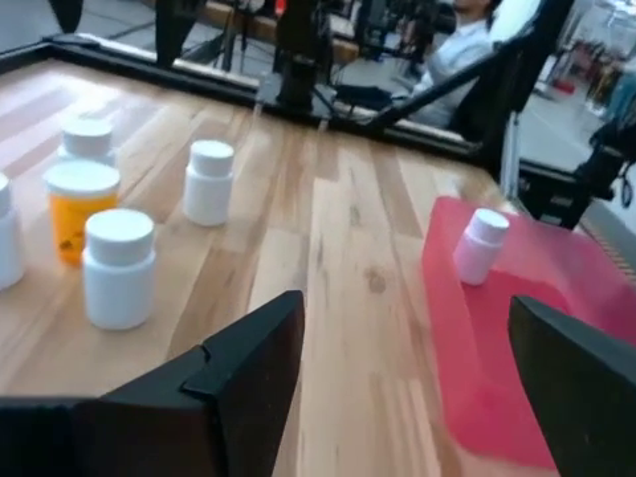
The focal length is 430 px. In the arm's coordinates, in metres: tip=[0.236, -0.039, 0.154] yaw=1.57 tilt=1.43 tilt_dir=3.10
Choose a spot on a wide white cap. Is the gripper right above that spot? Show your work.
Wide white cap: at (210, 158)
Spot straight below the gripper: below the image
Error right in the image ≈ -0.134 m
Error up in the image ≈ 0.272 m
Image right, in the arm's axes = (cos(yaw), sin(yaw)) = (cos(1.57), sin(1.57)) = (0.001, 1.000)
Image up, in the arm's axes = (-sin(yaw), cos(yaw)) = (-1.000, 0.001)
Move = error right × image right + error up × image up = -0.134 × (0.001, 1.000) + 0.272 × (-1.000, 0.001) = (-0.272, -0.134) m
Target = tip + move = (0.236, -0.039) + (-0.272, -0.134) = (-0.036, -0.173) m
Distance to move = √((-0.272)² + (-0.134)²) = 0.303 m
Lined up (within 0.02 m)? 0.303 ≥ 0.02, so no
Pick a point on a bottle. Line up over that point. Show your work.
Bottle: at (119, 253)
Spot straight below the gripper: below the image
Error right in the image ≈ -0.138 m
Error up in the image ≈ 0.129 m
Image right, in the arm's axes = (cos(yaw), sin(yaw)) = (cos(1.57), sin(1.57)) = (0.001, 1.000)
Image up, in the arm's axes = (-sin(yaw), cos(yaw)) = (-1.000, 0.001)
Move = error right × image right + error up × image up = -0.138 × (0.001, 1.000) + 0.129 × (-1.000, 0.001) = (-0.129, -0.138) m
Target = tip + move = (0.236, -0.039) + (-0.129, -0.138) = (0.107, -0.177) m
Distance to move = √((-0.129)² + (-0.138)²) = 0.189 m
Lined up to begin with (within 0.02 m)? 0.189 ≥ 0.02, so no
